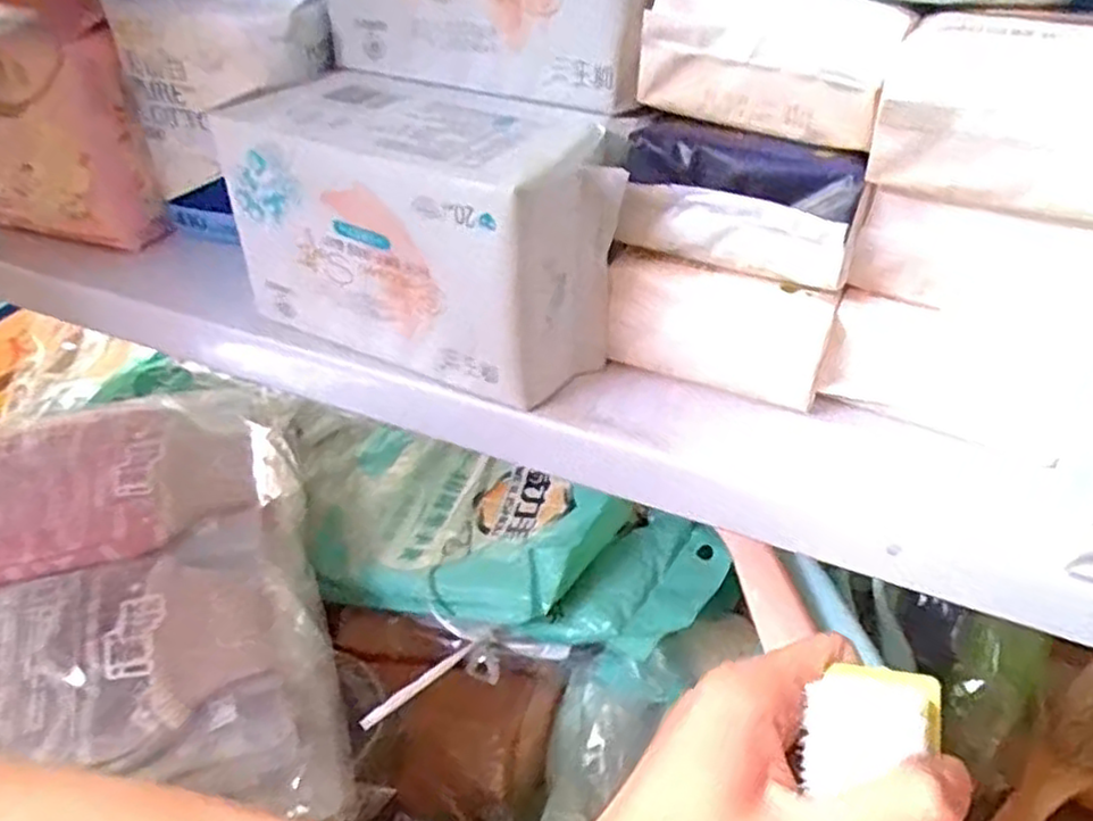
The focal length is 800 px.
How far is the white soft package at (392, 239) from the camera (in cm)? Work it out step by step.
Edges: (221, 171), (626, 174)
Actual size ≈ 17.2 cm
Size in the image = √((626 − 221)² + (174 − 171)²) = 405 px
Depth = focal length × actual size ÷ size in the image = 800 × 17.2 ÷ 405 = 34.0 cm
